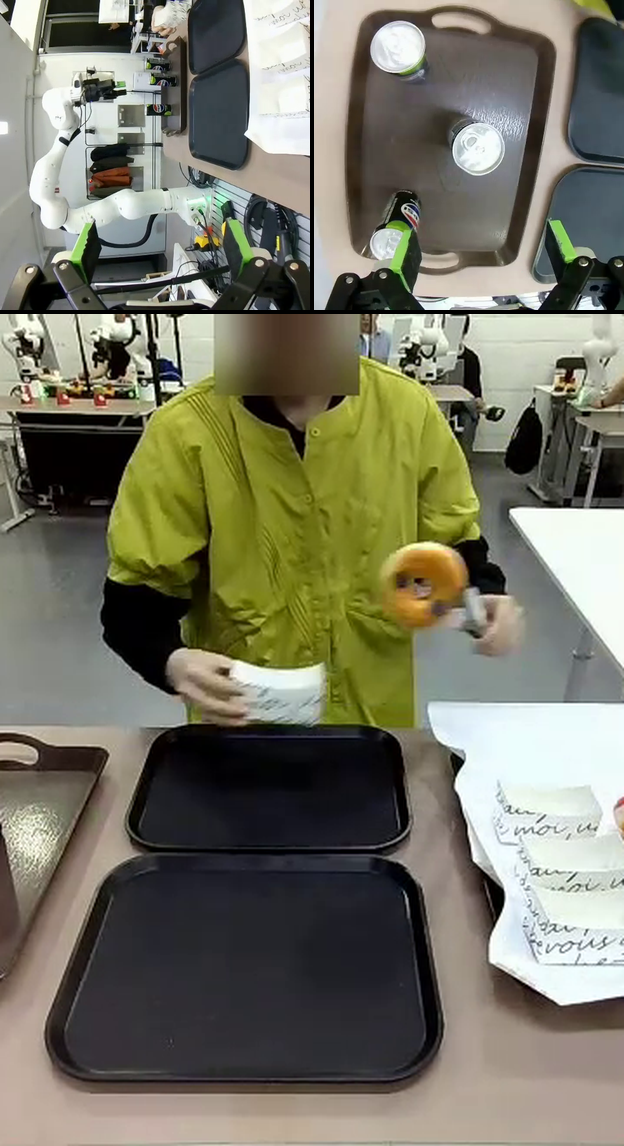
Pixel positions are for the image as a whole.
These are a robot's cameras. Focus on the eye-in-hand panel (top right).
The can lids at x=477, y=147 less wide than 5 inches? (Y/N)
Y
